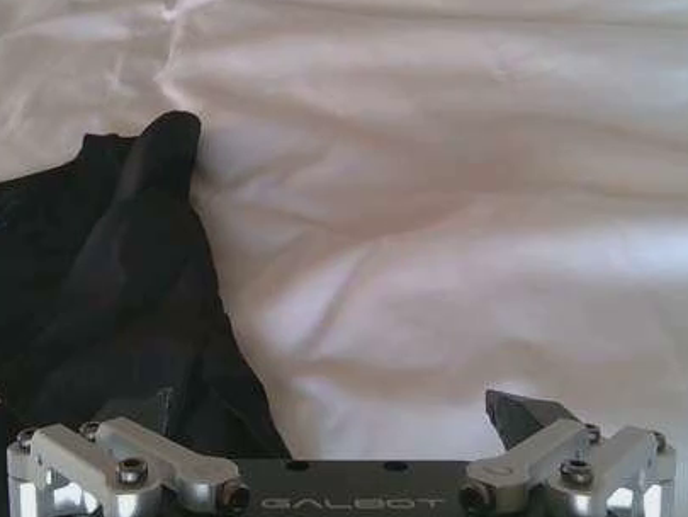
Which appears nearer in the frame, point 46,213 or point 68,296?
point 68,296

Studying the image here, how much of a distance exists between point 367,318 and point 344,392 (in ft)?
0.128

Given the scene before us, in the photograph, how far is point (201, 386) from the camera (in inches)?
12.04

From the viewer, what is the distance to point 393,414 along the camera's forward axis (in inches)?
11.02

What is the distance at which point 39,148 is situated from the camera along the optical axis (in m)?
0.576

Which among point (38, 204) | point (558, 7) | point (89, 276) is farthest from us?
point (38, 204)

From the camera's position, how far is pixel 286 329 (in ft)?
1.099

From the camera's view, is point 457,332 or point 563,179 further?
point 563,179

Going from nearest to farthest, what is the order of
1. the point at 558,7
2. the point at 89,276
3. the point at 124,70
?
the point at 89,276 → the point at 558,7 → the point at 124,70

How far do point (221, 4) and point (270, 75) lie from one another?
0.181m

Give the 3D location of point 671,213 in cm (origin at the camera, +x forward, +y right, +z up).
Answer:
(29.4, 14.0, 1.9)

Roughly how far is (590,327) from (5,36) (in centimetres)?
88.4

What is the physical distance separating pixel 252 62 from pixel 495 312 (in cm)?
35.0

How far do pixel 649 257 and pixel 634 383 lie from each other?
60mm

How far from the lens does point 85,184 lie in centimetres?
50.7

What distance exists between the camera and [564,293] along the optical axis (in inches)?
11.32

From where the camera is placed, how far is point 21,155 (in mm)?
578

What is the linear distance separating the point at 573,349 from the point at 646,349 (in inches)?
1.02

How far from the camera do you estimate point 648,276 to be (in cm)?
27.9

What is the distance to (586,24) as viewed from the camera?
1.390 ft

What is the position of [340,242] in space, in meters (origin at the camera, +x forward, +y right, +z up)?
(0.380, -0.002, 0.009)

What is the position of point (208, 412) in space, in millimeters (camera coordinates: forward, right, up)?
(300, -62, -70)

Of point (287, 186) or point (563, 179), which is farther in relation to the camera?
point (287, 186)
